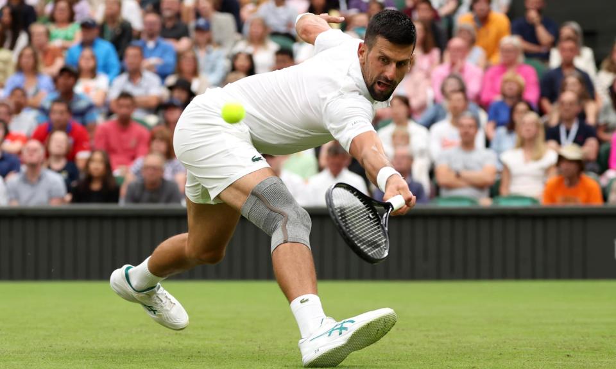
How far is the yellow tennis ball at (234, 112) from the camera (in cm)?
520.7
